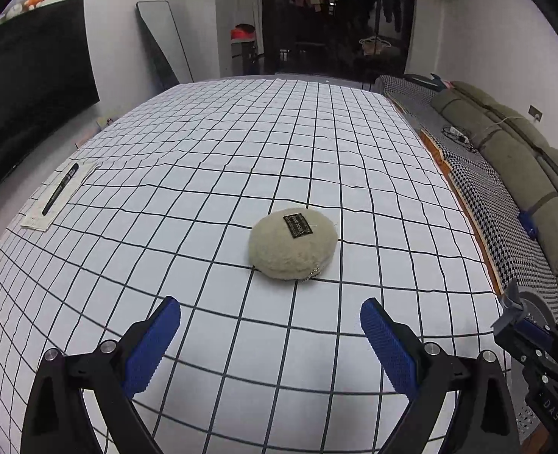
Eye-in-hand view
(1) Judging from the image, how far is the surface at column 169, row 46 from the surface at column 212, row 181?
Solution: Approximately 221.0 centimetres.
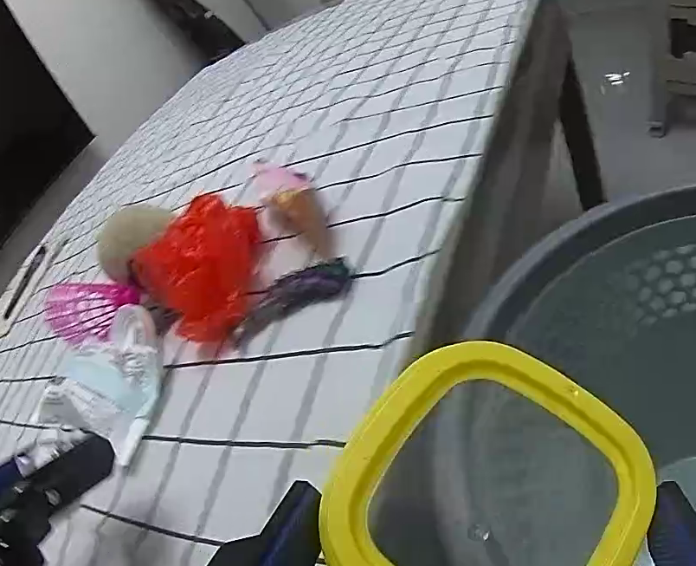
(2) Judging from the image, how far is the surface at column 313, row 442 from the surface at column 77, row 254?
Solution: Approximately 53.8 centimetres.
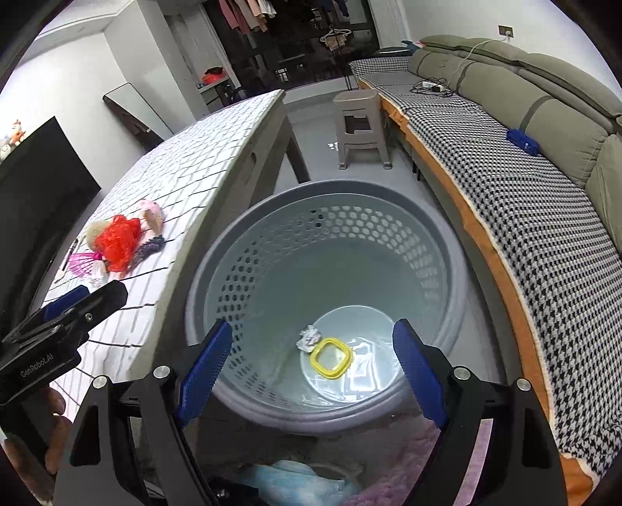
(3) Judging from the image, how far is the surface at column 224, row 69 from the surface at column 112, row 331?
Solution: Approximately 381.1 centimetres.
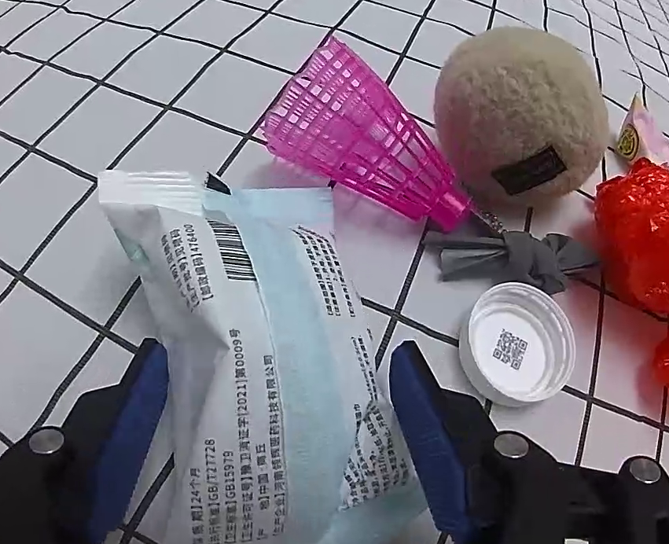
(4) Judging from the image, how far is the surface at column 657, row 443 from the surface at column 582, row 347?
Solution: Approximately 5.1 centimetres.
